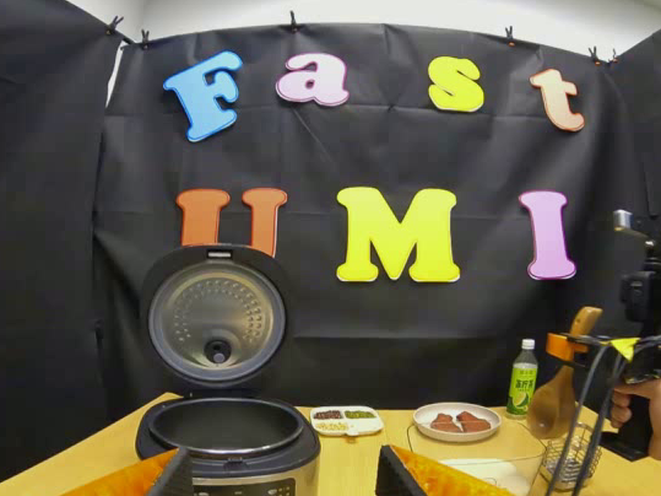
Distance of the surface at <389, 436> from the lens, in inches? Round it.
~28 inches.

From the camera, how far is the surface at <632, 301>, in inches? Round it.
~11 inches.

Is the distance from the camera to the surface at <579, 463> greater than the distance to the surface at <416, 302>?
No.

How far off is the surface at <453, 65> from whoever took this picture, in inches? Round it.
~45 inches.

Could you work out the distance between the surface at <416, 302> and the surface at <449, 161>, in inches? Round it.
~19 inches.

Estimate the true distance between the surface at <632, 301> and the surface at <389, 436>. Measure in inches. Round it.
~23 inches.

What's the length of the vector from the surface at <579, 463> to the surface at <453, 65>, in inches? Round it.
~51 inches.

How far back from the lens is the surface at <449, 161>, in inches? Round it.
~44 inches.

